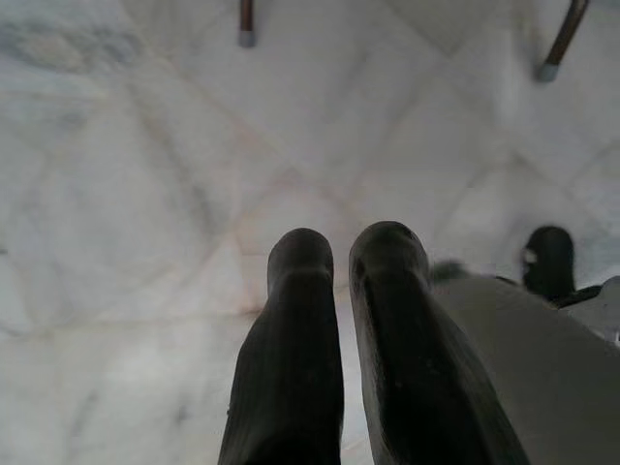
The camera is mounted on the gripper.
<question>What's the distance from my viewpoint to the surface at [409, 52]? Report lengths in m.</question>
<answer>The camera is 0.600 metres from the surface at [409, 52].</answer>
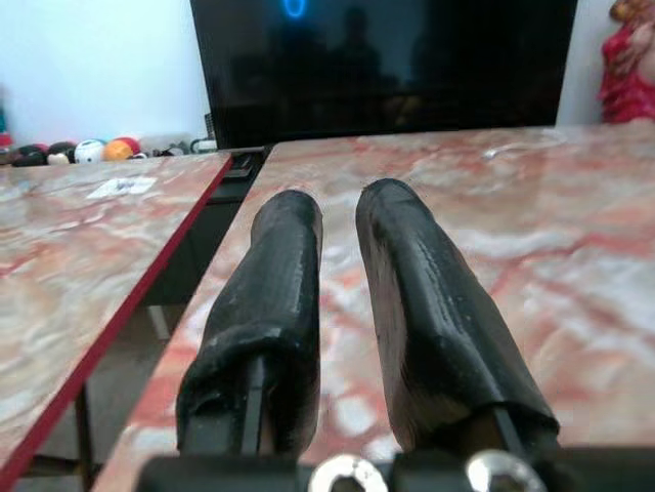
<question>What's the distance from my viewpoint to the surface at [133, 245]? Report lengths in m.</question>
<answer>The camera is 0.528 metres from the surface at [133, 245].</answer>
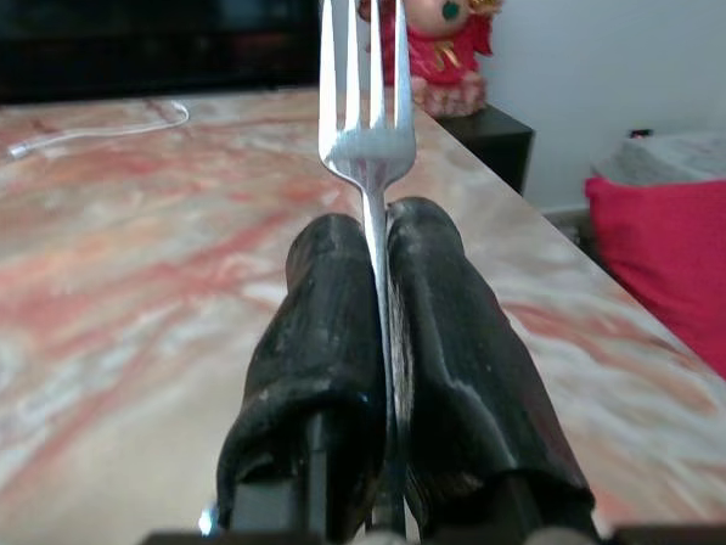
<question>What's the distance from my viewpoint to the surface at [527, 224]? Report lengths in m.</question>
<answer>The camera is 0.421 metres from the surface at [527, 224].</answer>
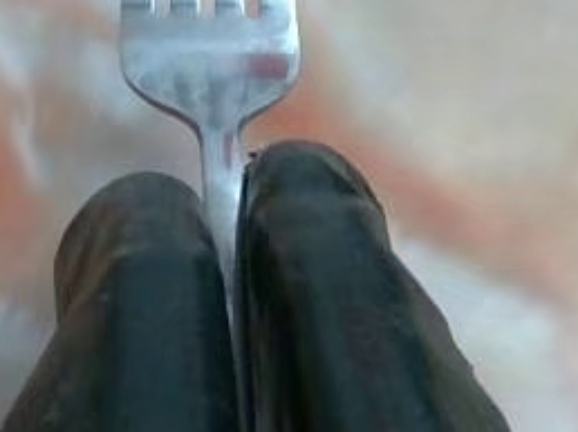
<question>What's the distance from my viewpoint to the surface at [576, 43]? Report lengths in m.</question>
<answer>The camera is 0.185 metres from the surface at [576, 43].</answer>
